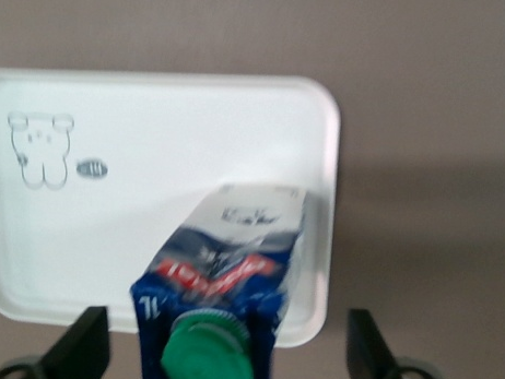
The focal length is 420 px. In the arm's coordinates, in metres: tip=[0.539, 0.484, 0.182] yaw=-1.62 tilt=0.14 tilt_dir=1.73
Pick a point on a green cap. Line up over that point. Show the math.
Green cap: pixel (206, 362)
Going straight down, the gripper lands at: (233, 319)
Gap right in the picture ≈ -0.009 m
Gap up in the picture ≈ -0.013 m
Picture right, in the arm's axes = (cos(yaw), sin(yaw)) = (cos(-1.62), sin(-1.62)) = (-0.049, -0.999)
Picture up, in the arm's axes = (-sin(yaw), cos(yaw)) = (0.999, -0.049)
Move = gap right × picture right + gap up × picture up = -0.009 × (-0.049, -0.999) + (-0.013) × (0.999, -0.049) = (-0.013, 0.010) m
Target = tip + move = (0.539, 0.484) + (-0.013, 0.010) = (0.526, 0.494) m
Length of the move = √((-0.013)² + 0.010²) = 0.016 m
Lined up to begin with (within 0.02 m)? 0.016 < 0.02, so yes
